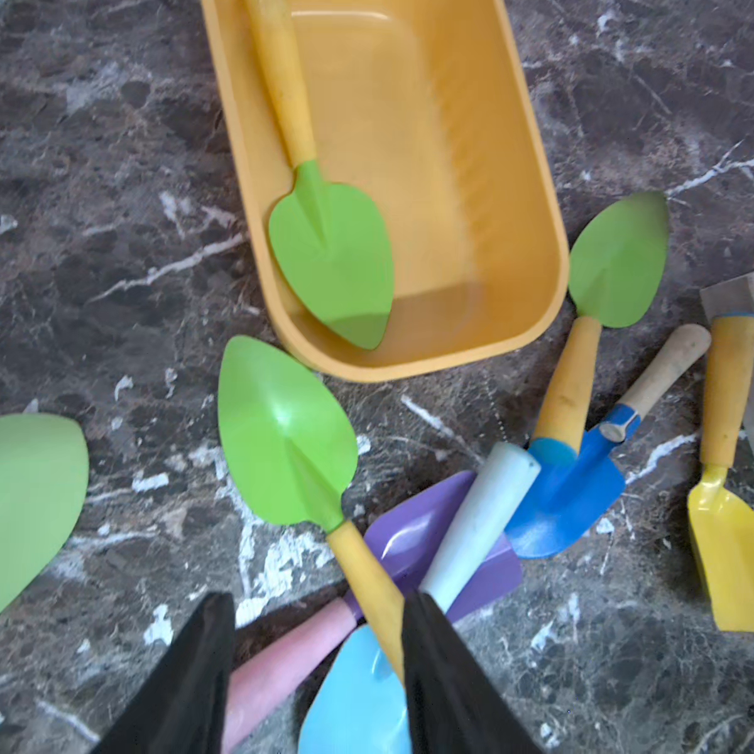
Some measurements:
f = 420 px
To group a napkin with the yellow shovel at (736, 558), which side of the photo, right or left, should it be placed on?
right
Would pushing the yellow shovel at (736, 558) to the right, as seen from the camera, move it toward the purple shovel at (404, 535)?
no
